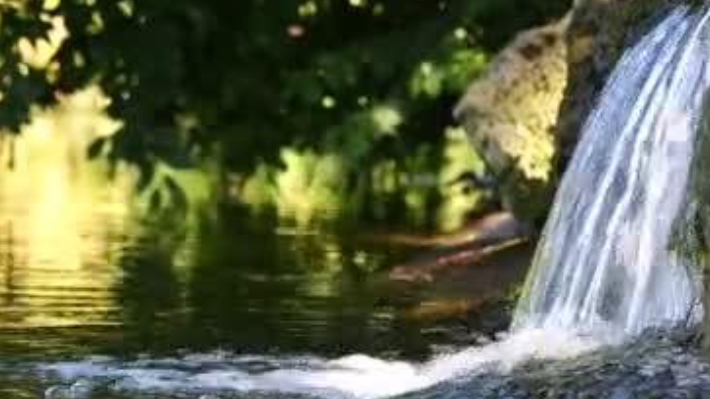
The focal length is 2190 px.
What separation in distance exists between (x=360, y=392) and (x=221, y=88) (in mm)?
6314

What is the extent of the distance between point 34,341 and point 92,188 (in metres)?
12.3

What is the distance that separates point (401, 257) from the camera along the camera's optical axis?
42.4ft

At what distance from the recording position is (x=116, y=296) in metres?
10.1

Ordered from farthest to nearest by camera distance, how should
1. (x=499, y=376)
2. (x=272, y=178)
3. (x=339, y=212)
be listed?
(x=339, y=212), (x=272, y=178), (x=499, y=376)

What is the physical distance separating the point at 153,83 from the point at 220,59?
1.26 m

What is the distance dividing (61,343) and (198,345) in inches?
20.1

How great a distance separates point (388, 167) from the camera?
18.4 meters

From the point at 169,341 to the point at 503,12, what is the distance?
4.89m

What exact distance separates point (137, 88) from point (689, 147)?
500cm

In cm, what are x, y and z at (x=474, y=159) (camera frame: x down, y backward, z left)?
(-33, -1783, -97)

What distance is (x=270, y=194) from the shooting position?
19430 millimetres

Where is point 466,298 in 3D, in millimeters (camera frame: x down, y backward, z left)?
(456, -10096, -514)

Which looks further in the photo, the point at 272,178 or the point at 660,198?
the point at 272,178

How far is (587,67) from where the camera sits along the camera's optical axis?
963 cm

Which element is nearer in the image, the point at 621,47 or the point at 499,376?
the point at 499,376

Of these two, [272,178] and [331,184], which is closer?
[272,178]

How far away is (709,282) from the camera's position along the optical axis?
6.05m

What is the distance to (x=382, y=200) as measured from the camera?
1913cm

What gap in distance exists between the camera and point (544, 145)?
431 inches

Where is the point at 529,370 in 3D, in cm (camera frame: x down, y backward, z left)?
(51, -651, -52)

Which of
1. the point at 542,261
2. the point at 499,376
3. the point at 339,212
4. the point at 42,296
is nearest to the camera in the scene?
the point at 499,376

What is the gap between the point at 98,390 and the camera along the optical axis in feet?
22.7
